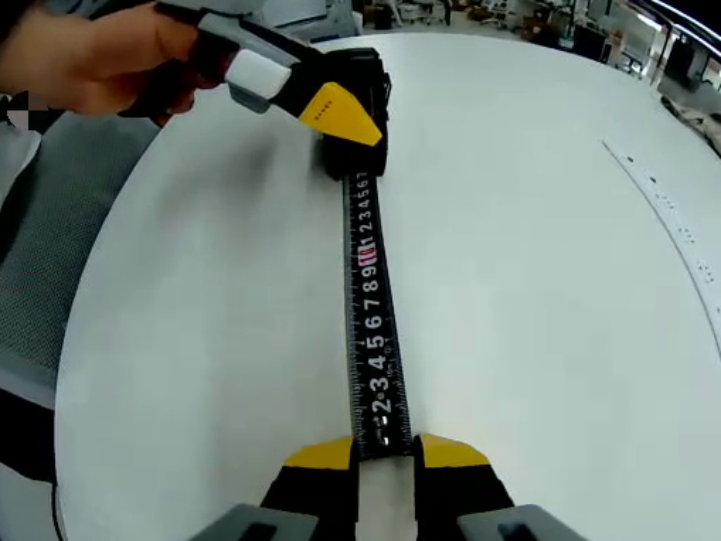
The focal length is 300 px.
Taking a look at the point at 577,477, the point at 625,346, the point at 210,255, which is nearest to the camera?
the point at 577,477

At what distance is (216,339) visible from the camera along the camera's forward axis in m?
0.16

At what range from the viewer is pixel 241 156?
25.9 cm

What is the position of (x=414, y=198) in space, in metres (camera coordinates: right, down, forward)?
(0.036, -0.049, 0.197)

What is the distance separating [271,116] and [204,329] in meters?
0.25

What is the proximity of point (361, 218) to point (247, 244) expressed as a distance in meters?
0.08

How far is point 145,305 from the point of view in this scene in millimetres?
182

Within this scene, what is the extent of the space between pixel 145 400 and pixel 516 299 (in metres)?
0.24

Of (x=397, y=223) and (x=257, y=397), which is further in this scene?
(x=397, y=223)

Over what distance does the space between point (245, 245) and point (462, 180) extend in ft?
0.52

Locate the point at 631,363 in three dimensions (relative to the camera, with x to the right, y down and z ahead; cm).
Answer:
(15.9, 5.2, 11.7)

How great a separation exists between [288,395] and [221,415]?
4.2 cm

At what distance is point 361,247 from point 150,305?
0.526 ft

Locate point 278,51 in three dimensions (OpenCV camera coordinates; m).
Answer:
(-0.048, -0.121, 0.129)

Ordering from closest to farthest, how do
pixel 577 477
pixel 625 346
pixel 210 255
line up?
pixel 577 477, pixel 625 346, pixel 210 255

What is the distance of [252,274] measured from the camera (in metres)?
0.18

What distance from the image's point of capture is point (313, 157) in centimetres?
23.7

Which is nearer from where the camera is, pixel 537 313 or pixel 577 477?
pixel 577 477

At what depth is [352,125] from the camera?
15.7 centimetres

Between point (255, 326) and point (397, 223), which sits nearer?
point (255, 326)

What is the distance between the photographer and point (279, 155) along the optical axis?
24.8 cm

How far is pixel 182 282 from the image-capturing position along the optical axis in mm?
187

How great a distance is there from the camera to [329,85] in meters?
0.14
